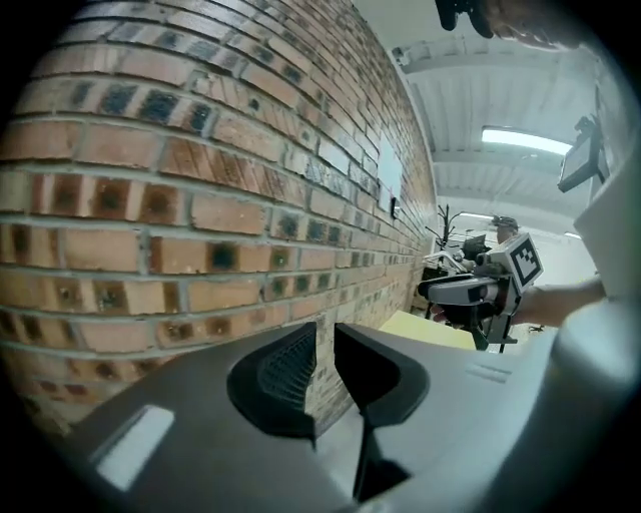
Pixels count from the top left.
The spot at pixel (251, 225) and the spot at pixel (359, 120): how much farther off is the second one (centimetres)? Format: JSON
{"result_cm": 14.9}
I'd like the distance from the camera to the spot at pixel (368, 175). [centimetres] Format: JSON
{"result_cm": 45.1}
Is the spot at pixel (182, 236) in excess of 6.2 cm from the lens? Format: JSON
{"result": true}
